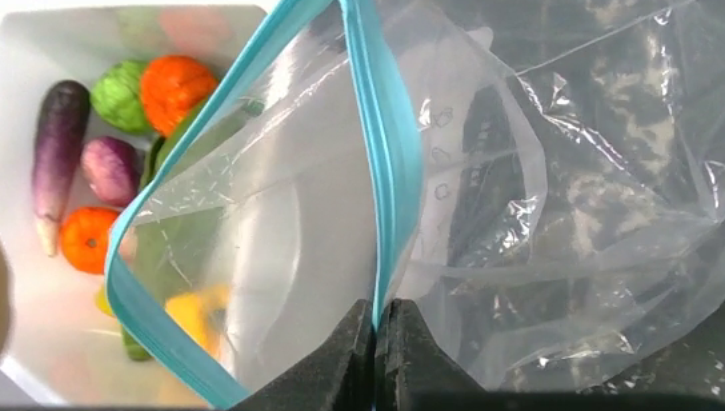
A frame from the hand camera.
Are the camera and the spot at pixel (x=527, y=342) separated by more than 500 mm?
no
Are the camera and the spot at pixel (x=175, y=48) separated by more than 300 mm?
yes
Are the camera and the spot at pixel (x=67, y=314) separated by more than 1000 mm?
no
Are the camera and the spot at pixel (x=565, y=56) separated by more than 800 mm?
no
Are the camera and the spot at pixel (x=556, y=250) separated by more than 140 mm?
yes
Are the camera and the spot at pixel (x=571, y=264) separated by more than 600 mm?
no
